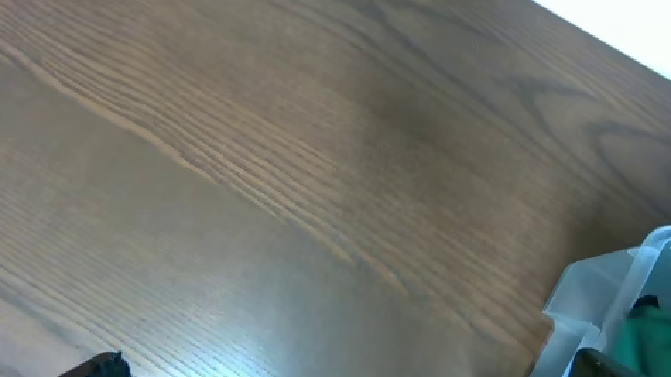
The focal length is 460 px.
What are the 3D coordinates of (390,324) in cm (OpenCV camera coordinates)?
(5.3, 13.2, 43.8)

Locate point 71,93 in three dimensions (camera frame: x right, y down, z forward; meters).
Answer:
(-0.265, -0.095, 0.464)

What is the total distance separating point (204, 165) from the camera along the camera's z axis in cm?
45.8

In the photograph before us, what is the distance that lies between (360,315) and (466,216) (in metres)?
0.146

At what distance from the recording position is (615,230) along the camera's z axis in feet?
1.547

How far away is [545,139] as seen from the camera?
19.17 inches

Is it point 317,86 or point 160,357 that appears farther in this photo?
point 317,86

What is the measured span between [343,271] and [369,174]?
0.332 feet

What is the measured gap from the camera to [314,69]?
1.595 feet

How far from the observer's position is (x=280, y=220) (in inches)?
17.78

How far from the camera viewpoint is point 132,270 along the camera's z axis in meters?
0.433

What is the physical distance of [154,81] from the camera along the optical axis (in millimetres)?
472

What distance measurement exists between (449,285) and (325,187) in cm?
15.8

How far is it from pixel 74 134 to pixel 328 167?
253 mm

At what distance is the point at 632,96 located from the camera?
1.651 ft

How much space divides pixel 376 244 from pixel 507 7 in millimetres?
304

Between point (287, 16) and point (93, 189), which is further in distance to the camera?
point (287, 16)

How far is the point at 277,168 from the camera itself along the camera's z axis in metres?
0.462

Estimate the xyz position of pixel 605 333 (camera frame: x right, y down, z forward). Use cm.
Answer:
(19.2, 10.3, 31.7)

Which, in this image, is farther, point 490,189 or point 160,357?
point 490,189

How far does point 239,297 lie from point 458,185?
24.5cm
